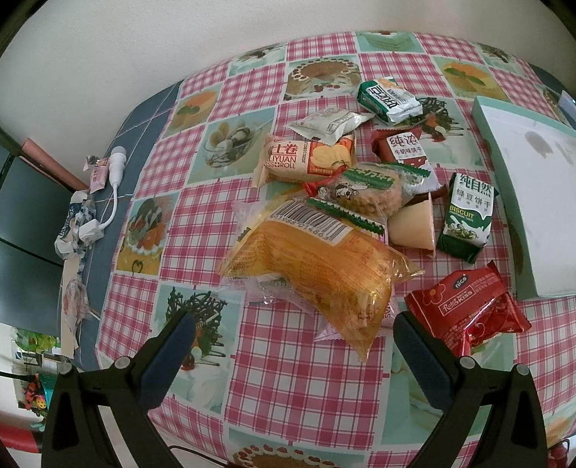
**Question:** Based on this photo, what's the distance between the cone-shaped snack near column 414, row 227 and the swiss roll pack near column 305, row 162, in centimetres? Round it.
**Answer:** 11 centimetres

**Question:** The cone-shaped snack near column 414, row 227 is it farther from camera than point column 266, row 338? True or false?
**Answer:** False

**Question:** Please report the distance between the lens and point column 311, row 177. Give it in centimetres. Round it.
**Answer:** 20 centimetres

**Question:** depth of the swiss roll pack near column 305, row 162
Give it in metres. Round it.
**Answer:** 0.20 metres

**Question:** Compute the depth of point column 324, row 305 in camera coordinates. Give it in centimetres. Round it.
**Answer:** 12 centimetres

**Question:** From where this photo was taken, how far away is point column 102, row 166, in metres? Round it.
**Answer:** 0.40 metres

